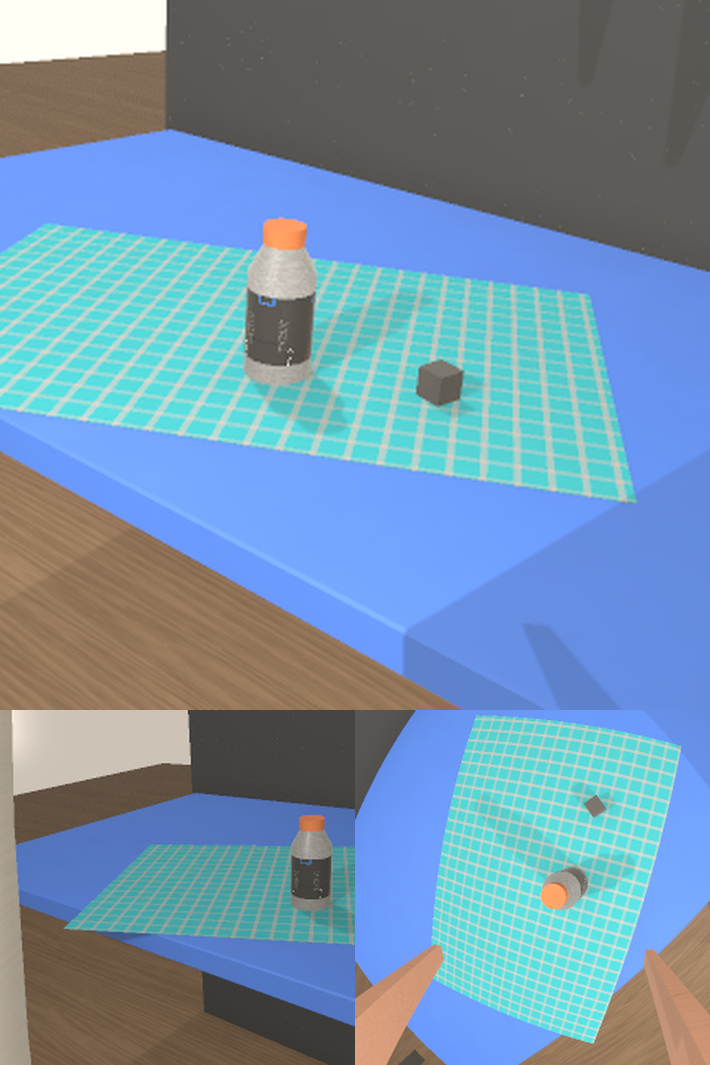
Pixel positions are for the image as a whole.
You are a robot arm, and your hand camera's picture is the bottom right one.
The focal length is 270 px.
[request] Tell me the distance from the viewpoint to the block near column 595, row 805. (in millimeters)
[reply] About 361 millimeters.
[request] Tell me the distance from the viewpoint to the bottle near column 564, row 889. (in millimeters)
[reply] About 309 millimeters.
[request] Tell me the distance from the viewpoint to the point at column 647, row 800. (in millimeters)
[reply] About 354 millimeters.
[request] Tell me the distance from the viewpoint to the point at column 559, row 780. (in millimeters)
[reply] About 395 millimeters.
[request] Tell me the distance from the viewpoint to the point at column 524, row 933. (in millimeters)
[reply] About 456 millimeters.
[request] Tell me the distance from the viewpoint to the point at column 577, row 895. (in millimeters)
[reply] About 331 millimeters.
